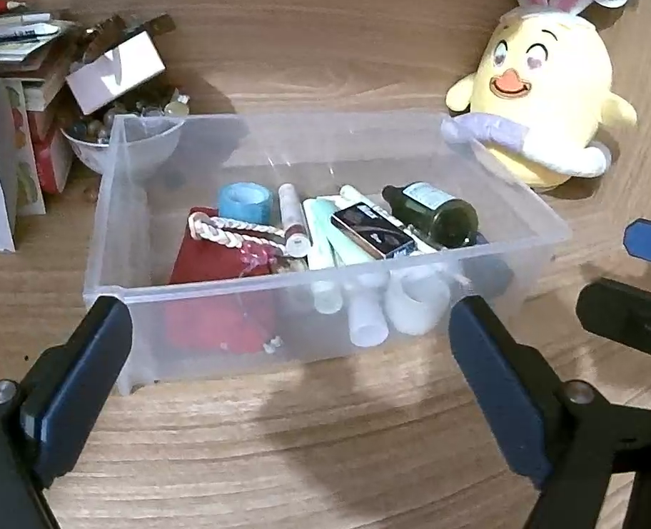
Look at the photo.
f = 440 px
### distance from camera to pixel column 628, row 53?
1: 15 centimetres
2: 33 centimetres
2

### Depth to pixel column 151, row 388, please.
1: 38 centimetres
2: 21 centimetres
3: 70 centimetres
2

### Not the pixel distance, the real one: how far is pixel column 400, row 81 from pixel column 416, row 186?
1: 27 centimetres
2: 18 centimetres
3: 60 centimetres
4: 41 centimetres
2

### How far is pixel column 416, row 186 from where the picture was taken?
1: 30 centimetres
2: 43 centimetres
1

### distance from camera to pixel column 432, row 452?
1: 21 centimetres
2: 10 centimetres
1

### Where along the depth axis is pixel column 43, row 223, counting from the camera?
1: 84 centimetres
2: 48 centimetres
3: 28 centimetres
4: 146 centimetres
3

